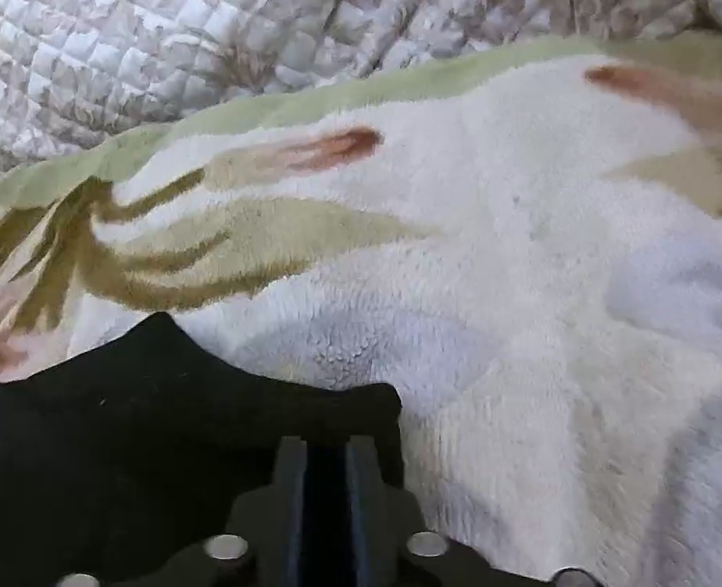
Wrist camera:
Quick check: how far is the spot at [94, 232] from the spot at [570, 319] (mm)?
It's about 291 mm.

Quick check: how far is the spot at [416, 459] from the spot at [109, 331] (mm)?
It's about 159 mm.

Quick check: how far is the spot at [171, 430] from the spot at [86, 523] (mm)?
It's about 44 mm.

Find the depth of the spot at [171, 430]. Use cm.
Roughly 14.0 cm from the viewpoint.

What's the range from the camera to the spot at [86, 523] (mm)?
122 mm or so.

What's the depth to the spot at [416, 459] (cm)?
Roughly 13.2 cm.

